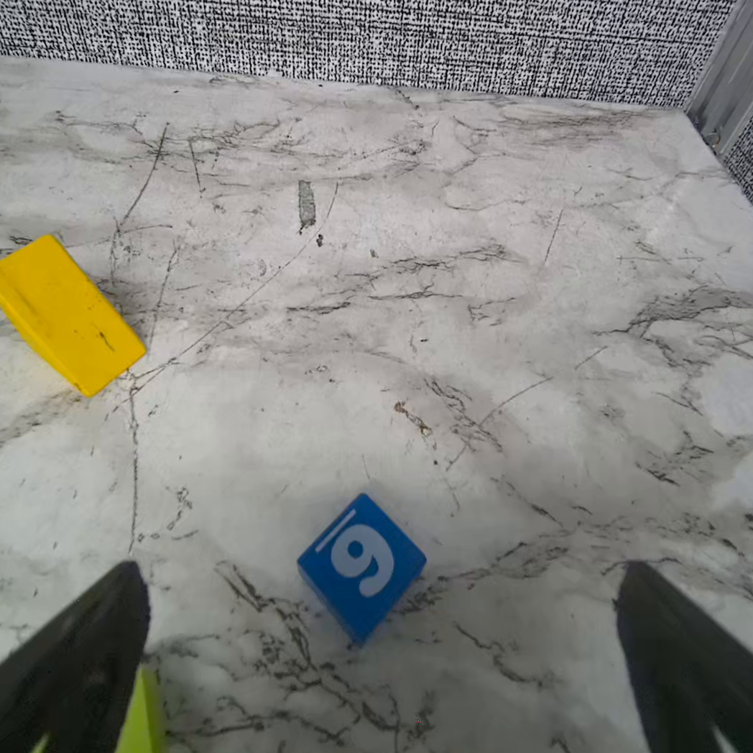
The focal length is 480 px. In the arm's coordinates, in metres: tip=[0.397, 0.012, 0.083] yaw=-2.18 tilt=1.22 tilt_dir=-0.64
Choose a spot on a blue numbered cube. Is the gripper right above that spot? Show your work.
Blue numbered cube: at (363, 562)
Spot straight below the gripper: (363, 667)
Error right in the picture ~ -0.001 m
Error up in the picture ~ 0.024 m
Picture right, in the arm's axes = (cos(yaw), sin(yaw)) = (cos(-2.18), sin(-2.18)) = (-0.572, -0.820)
Picture up, in the arm's axes = (-sin(yaw), cos(yaw)) = (0.820, -0.572)
Move = error right * picture right + error up * picture up = -0.001 * (-0.572, -0.820) + 0.024 * (0.820, -0.572) = (0.020, -0.013) m
Target = tip + move = (0.397, 0.012) + (0.020, -0.013) = (0.417, -0.001) m
Distance to move = sqrt(0.020**2 + (-0.013)**2) = 0.024 m
Lined up (within 0.02 m)? 0.024 >= 0.02, so no
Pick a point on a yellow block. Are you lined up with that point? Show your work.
Yellow block: at (52, 302)
Spot straight below the gripper: (363, 667)
Error right in the picture ~ -0.125 m
Error up in the picture ~ 0.108 m
Picture right, in the arm's axes = (cos(yaw), sin(yaw)) = (cos(-2.18), sin(-2.18)) = (-0.572, -0.820)
Picture up, in the arm's axes = (-sin(yaw), cos(yaw)) = (0.820, -0.572)
Move = error right * picture right + error up * picture up = -0.125 * (-0.572, -0.820) + 0.108 * (0.820, -0.572) = (0.160, 0.041) m
Target = tip + move = (0.397, 0.012) + (0.160, 0.041) = (0.557, 0.053) m
Distance to move = sqrt(0.160**2 + 0.041**2) = 0.165 m
Lined up (within 0.02 m)? 0.165 >= 0.02, so no
